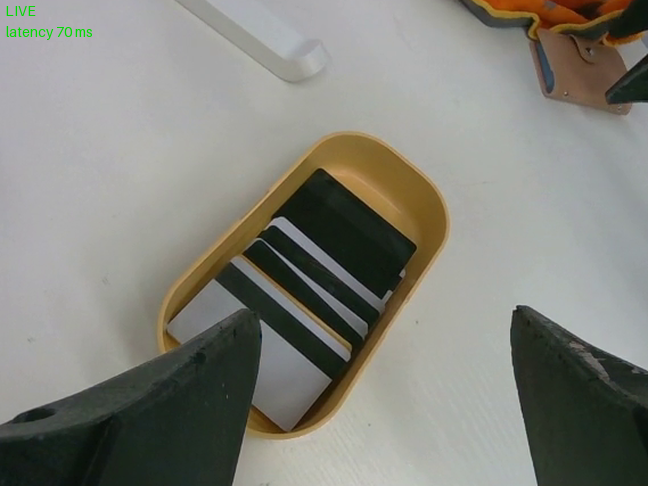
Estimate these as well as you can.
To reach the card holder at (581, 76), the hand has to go right.
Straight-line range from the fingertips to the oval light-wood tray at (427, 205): 0.190m.
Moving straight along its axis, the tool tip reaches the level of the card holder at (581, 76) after 0.360m.
